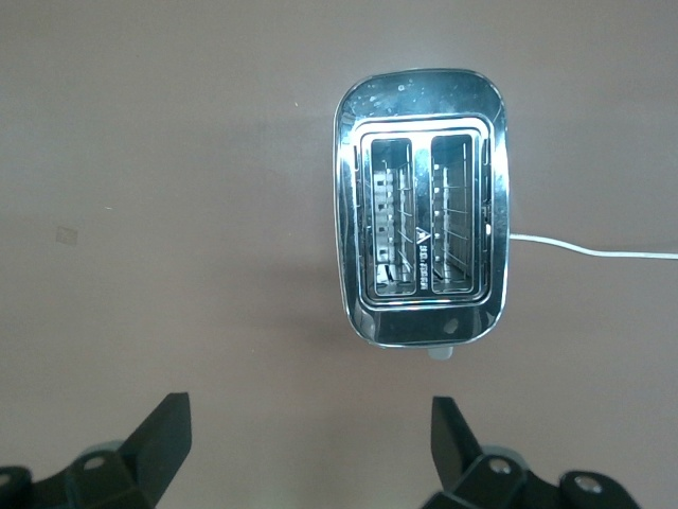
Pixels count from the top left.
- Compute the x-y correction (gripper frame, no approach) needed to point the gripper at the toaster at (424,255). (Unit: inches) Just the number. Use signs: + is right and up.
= (3.4, 1.5)
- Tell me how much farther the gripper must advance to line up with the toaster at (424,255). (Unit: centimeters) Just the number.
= 20.8
